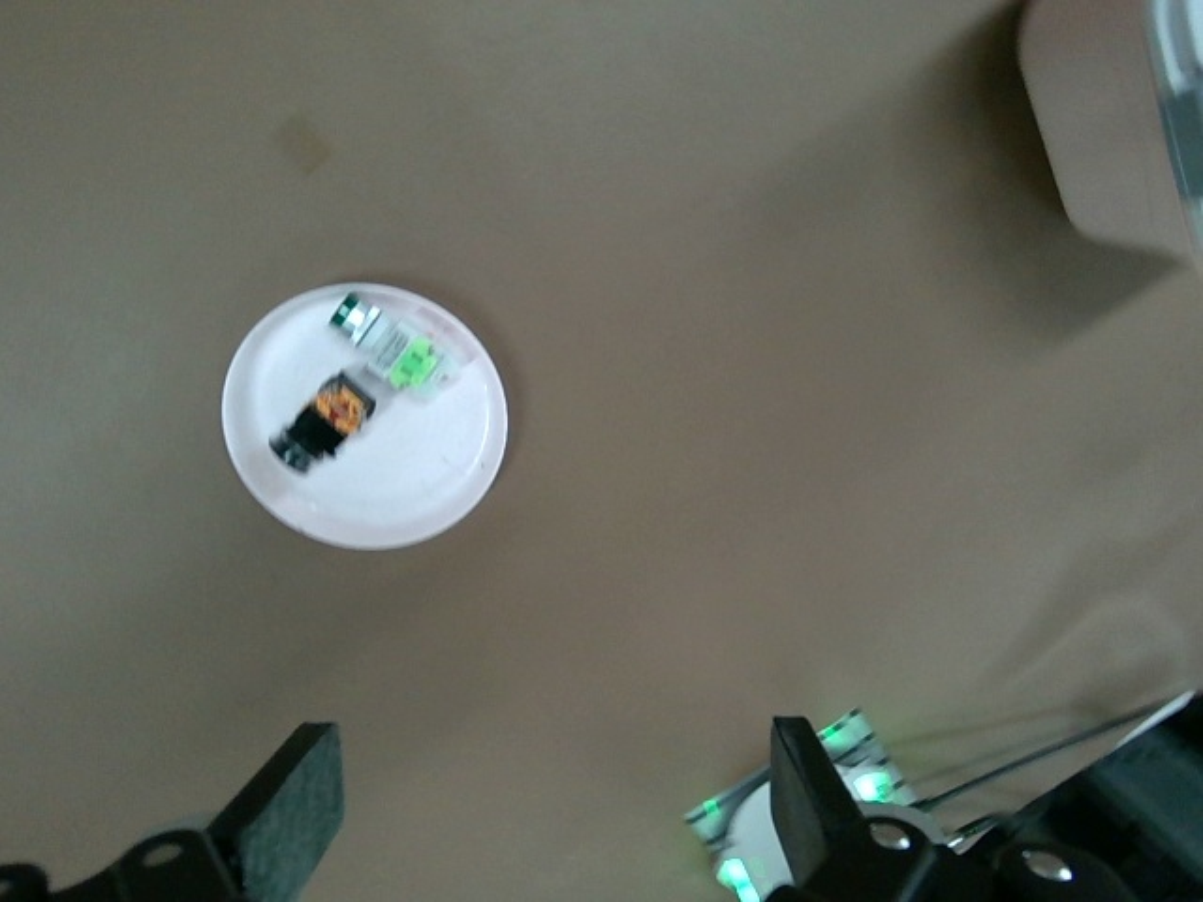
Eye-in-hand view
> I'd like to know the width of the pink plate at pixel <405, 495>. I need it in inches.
7.4
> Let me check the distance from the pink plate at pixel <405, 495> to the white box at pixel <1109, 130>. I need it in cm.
52.2
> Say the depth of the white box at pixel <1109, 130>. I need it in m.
0.449
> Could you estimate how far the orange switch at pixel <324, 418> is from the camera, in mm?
488
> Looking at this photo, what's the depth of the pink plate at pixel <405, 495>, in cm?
53.4
